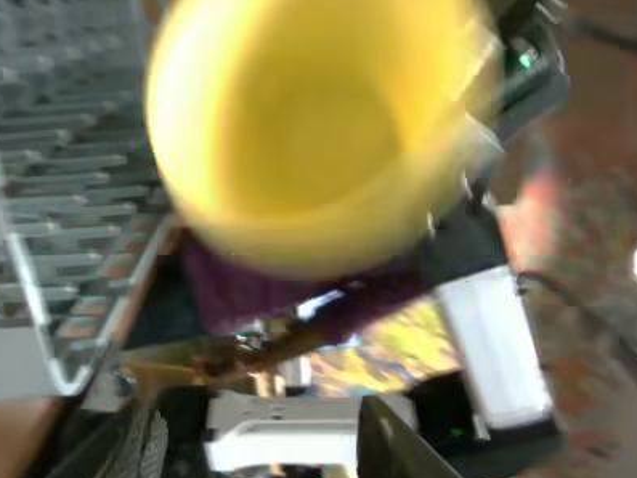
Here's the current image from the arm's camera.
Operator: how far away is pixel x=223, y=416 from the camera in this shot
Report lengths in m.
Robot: about 0.494 m
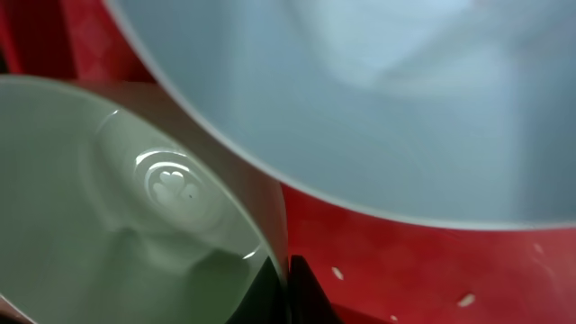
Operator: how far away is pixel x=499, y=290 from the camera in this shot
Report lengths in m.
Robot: about 0.109 m
